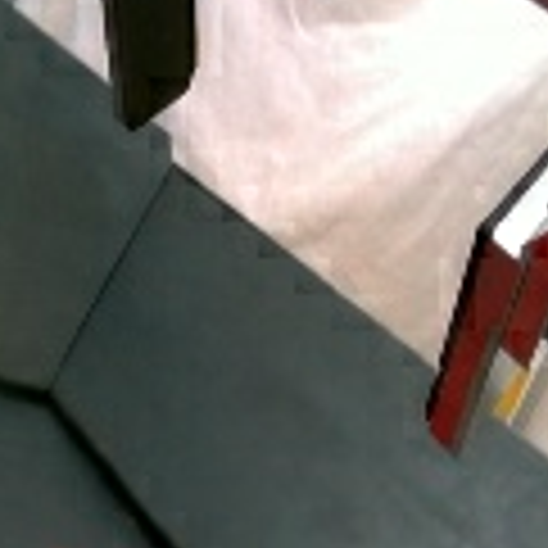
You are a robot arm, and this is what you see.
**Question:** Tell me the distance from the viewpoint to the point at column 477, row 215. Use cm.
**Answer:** Approximately 56.3 cm.

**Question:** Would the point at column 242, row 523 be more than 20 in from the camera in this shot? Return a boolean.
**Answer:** False

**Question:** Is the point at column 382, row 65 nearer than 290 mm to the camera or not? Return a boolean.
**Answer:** False

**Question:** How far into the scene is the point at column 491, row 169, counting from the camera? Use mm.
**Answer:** Maybe 565 mm.

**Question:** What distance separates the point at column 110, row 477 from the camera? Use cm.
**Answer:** About 42.4 cm.

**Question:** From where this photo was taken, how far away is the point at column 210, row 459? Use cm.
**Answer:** 42.7 cm from the camera.

